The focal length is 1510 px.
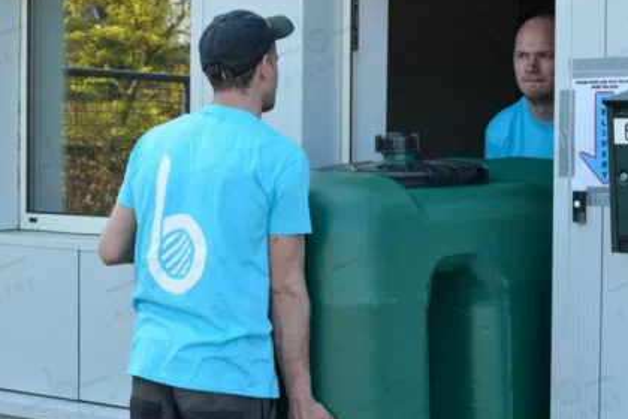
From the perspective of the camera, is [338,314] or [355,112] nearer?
[338,314]

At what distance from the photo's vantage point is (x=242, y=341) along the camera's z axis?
379cm

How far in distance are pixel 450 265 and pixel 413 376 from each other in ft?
1.15

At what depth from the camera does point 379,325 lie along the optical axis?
388 centimetres

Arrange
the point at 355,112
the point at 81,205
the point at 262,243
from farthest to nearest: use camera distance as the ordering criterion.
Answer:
the point at 81,205 > the point at 355,112 > the point at 262,243

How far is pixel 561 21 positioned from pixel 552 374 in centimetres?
102

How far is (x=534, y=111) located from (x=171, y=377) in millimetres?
1941

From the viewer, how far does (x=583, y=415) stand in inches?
170

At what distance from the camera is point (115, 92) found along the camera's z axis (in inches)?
238

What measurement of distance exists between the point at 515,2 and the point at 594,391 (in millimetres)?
4553

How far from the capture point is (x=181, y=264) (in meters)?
3.83

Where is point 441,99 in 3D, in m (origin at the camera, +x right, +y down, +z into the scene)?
(0.68, -0.58, 7.98)

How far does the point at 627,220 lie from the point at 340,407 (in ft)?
3.08

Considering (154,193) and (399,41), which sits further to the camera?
(399,41)

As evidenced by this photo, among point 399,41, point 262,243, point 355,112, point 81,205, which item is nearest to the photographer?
point 262,243

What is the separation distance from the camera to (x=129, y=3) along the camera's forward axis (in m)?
5.94

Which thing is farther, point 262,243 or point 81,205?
point 81,205

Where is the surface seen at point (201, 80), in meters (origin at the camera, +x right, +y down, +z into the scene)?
(-0.40, -0.46, 5.37)

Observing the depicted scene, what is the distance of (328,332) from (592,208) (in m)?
0.92

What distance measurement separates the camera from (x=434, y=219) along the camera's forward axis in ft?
13.3

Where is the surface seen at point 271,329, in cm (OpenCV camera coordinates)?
(-11, 31, 387)

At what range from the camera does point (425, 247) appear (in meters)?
4.01

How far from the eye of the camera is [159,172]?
388cm
